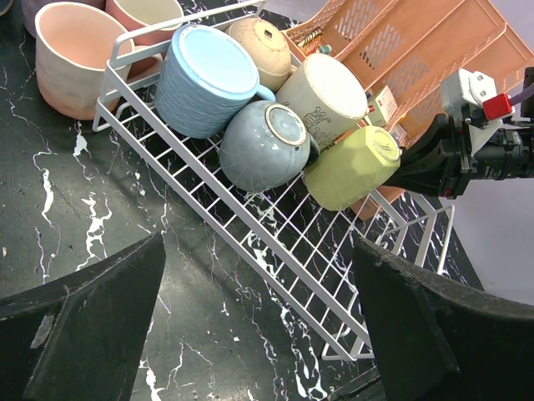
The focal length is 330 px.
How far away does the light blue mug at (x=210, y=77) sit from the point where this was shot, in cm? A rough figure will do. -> 32 cm.
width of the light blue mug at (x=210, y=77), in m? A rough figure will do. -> 0.12 m.
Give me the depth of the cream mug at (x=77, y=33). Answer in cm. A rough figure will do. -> 34 cm.
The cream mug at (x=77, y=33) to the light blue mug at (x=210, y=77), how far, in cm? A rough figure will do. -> 16 cm.
